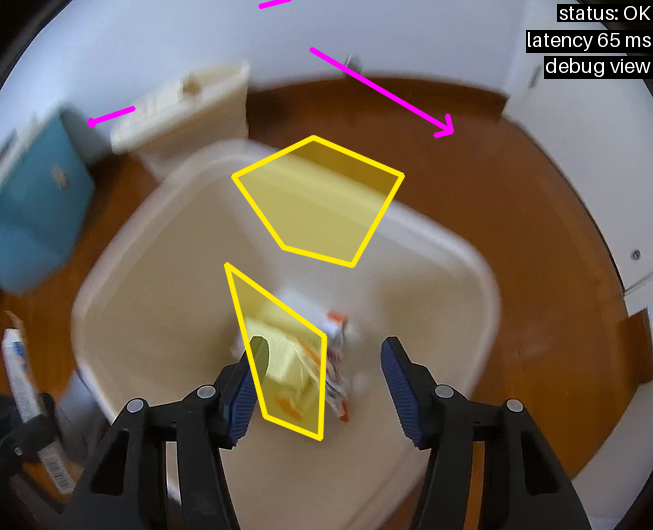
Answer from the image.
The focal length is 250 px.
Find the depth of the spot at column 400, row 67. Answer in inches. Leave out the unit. 24.0
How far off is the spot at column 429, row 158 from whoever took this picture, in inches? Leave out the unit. 22.2
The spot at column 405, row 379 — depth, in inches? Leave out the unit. 3.3
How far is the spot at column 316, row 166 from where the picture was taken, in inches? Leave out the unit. 21.7
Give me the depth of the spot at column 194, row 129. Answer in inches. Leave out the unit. 16.6
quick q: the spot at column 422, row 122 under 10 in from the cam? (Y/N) N.
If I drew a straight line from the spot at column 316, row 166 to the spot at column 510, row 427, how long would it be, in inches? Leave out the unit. 23.2
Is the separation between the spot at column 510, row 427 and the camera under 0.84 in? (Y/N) N.
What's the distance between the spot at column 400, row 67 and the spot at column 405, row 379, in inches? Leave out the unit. 37.1
